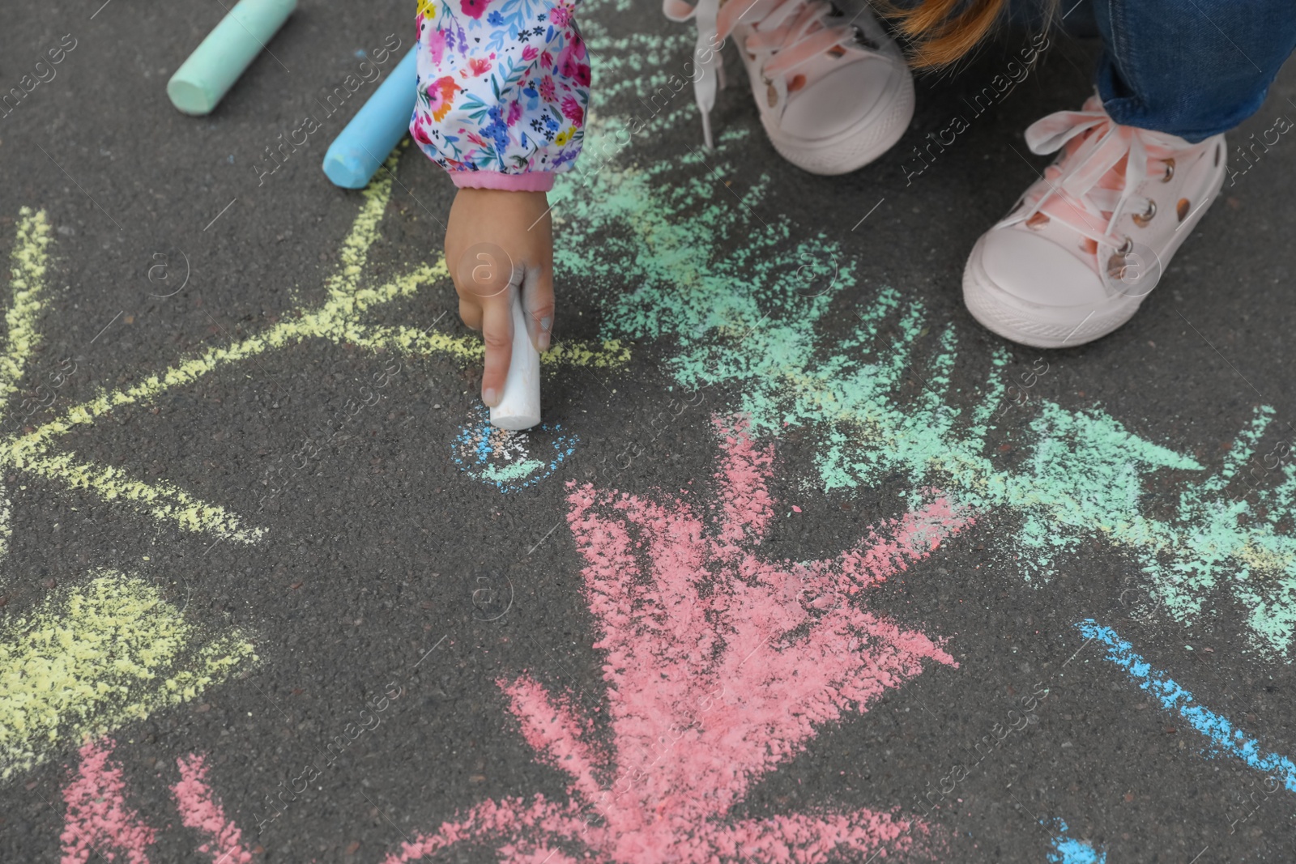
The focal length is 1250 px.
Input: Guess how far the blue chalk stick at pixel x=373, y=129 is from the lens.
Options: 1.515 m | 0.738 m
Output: 0.738 m
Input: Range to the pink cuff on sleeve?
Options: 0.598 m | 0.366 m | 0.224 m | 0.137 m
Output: 0.598 m
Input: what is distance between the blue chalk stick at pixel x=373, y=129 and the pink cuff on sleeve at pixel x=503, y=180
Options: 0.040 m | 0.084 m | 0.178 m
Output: 0.178 m
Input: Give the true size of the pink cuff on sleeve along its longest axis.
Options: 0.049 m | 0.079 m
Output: 0.049 m
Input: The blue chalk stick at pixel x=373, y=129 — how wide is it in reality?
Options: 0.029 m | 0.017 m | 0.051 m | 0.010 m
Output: 0.029 m
